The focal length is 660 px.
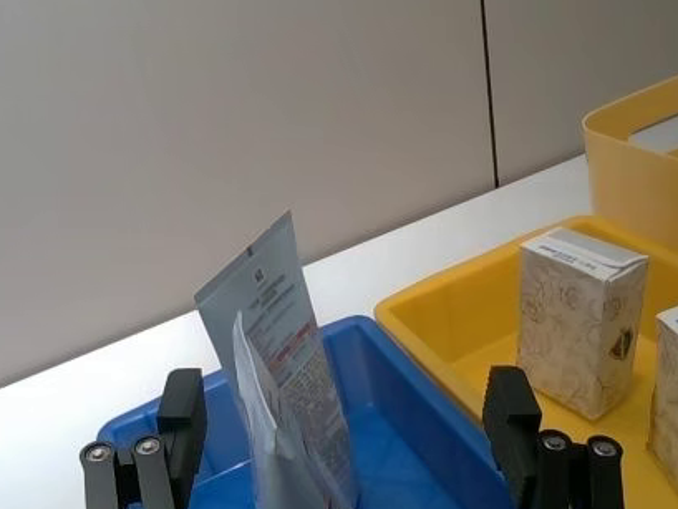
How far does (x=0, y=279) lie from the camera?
49.8 cm

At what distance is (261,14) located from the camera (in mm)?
522

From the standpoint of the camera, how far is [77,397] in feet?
1.612

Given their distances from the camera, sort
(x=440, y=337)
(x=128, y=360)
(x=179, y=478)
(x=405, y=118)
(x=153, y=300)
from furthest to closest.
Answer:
1. (x=405, y=118)
2. (x=153, y=300)
3. (x=128, y=360)
4. (x=440, y=337)
5. (x=179, y=478)

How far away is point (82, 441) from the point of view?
0.449 meters

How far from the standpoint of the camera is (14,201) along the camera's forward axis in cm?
48.3

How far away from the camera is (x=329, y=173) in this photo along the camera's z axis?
0.597 m

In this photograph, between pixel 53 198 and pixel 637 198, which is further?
pixel 53 198

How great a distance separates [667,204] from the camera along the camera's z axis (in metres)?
0.417

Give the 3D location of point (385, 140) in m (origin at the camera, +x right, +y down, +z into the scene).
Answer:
(0.042, -0.104, 0.611)

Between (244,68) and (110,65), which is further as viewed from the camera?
(244,68)

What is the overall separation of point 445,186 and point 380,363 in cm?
31.5

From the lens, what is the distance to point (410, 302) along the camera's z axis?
41.6 centimetres

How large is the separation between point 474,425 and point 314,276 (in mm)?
290

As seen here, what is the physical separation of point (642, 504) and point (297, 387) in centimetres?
19.3

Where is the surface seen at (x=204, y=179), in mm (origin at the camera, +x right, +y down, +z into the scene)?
(-112, -61, 546)

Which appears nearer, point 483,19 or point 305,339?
point 305,339

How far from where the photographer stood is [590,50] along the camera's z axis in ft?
2.193

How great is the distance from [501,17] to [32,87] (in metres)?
0.406

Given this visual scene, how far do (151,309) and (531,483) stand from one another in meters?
0.466

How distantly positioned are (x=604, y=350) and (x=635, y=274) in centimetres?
4.5

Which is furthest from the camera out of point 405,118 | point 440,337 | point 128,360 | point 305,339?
point 405,118

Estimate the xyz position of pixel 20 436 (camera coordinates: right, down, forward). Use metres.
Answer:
(-0.234, 0.134, 0.462)
